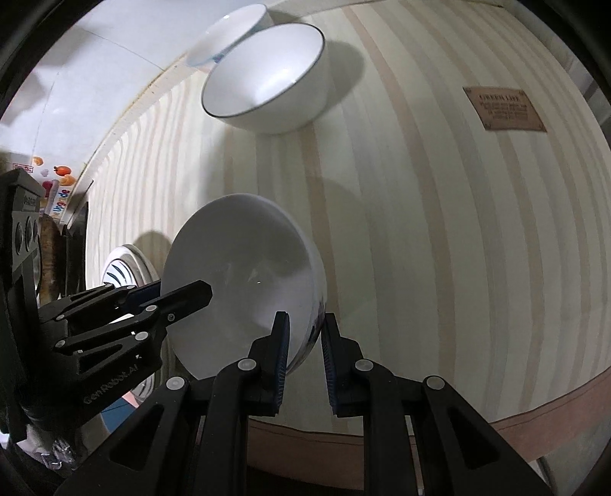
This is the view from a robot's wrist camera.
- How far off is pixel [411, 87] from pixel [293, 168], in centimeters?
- 12.7 centimeters
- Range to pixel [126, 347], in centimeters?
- 7.7 centimeters
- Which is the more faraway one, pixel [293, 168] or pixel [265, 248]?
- Pixel [293, 168]
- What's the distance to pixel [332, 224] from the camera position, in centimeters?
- 16.7 centimeters
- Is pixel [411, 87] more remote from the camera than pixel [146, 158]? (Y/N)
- N
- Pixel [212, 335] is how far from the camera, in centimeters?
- 14.6 centimeters
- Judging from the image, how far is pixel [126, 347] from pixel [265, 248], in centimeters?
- 10.6 centimeters
